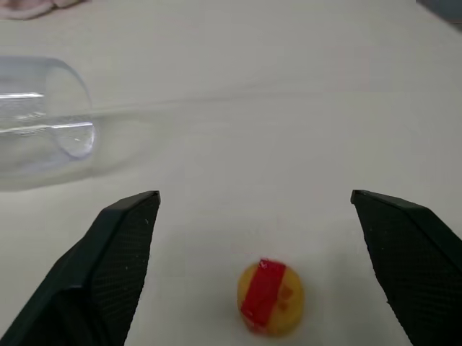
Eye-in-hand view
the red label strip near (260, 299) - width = 1.1 cm
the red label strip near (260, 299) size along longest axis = 2.5 cm
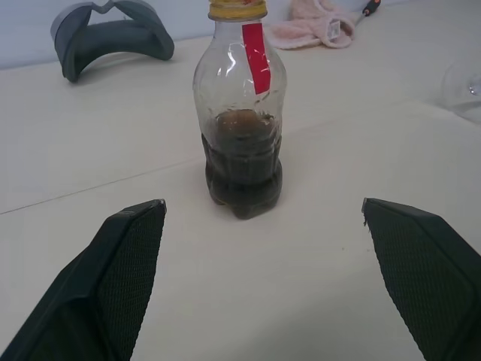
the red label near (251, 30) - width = 1.1 cm
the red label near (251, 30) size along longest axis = 3.8 cm
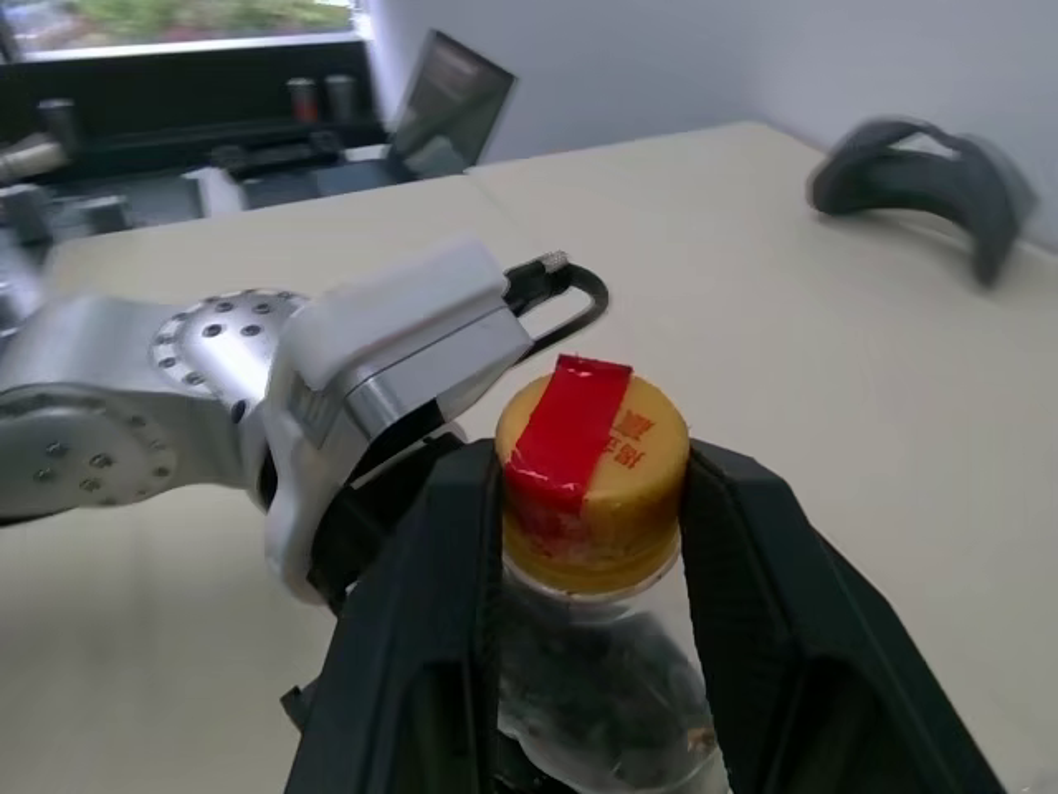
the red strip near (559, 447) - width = 1.2 cm
